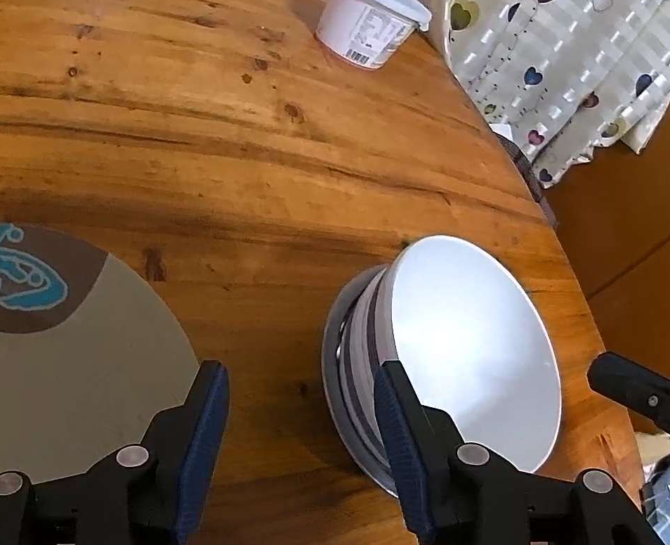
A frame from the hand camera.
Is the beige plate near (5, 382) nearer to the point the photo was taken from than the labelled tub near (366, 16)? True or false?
True.

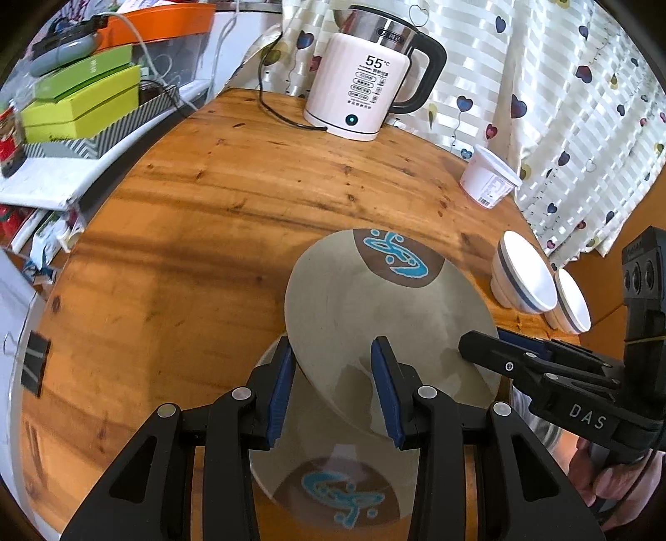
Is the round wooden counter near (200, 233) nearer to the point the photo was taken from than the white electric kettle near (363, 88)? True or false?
True.

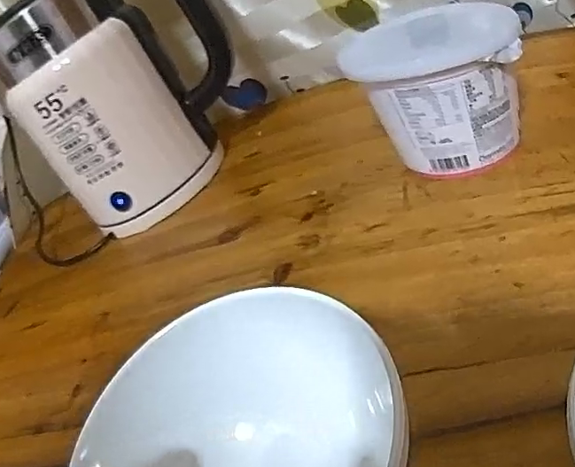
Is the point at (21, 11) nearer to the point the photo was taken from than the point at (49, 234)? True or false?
True.

